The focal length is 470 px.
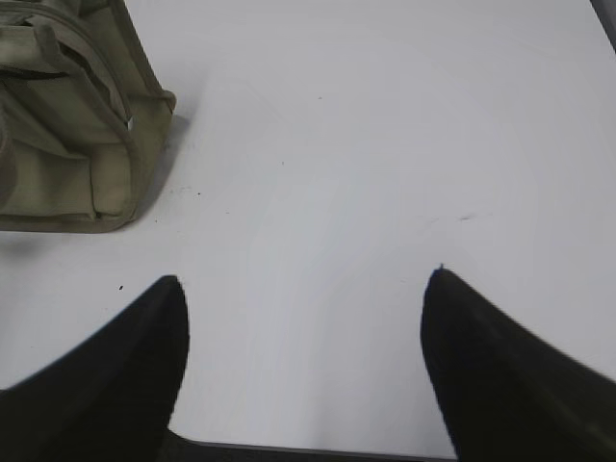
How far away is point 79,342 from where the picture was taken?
37.2cm

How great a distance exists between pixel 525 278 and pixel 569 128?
7.08 inches

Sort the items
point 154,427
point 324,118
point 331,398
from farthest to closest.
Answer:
point 324,118, point 331,398, point 154,427

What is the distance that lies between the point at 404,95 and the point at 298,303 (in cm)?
25.9

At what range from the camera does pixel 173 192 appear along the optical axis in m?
0.449

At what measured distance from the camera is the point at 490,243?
402mm

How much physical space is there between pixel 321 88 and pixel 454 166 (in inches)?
6.68

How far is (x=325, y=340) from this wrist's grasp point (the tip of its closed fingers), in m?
0.253

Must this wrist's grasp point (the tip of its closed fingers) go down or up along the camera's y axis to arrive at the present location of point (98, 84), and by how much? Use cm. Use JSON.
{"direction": "up", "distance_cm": 11.8}

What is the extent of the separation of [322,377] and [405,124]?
0.872ft

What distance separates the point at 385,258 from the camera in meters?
0.400

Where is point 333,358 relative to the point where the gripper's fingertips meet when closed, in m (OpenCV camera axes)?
(0.019, 0.084, 0.235)

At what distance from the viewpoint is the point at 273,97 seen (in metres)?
0.514

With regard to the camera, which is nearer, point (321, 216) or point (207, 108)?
point (321, 216)

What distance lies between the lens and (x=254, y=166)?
1.518 feet

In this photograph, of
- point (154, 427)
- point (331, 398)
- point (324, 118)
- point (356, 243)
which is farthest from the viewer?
point (324, 118)

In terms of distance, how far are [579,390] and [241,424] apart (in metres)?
0.305

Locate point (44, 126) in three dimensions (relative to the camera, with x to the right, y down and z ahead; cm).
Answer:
(-19.8, -6.5, 35.6)

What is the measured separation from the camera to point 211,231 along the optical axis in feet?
1.387

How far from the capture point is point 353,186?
44.3cm

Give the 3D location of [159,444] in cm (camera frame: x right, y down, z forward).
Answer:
(-3.2, 5.0, 10.2)

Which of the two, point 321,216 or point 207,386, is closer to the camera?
point 207,386

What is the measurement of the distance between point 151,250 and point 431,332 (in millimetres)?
345

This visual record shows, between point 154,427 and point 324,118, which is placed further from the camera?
point 324,118

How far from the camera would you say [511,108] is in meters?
0.487

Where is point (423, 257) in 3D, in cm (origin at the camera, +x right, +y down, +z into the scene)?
(9.5, 3.7, 39.8)

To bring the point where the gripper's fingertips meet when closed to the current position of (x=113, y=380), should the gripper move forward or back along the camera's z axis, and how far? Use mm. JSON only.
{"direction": "back", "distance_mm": 42}
